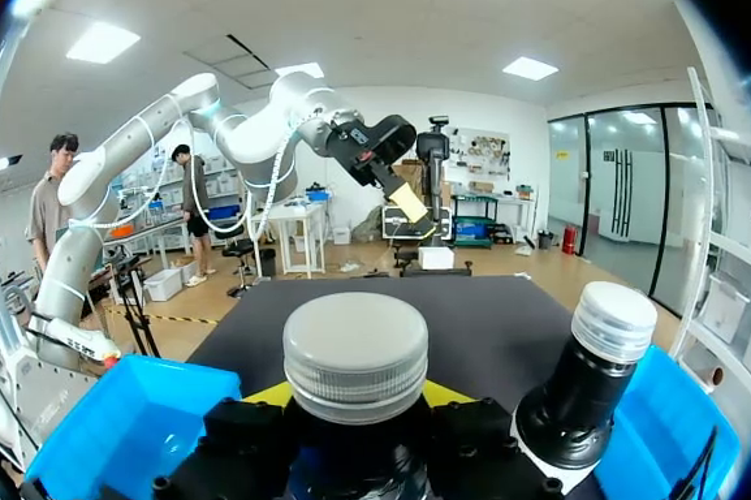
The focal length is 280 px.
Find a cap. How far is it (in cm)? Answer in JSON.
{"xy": [354, 345], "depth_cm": 7.7}
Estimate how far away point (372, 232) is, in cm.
408.9
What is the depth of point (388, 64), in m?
2.801
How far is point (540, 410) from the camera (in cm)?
10.5
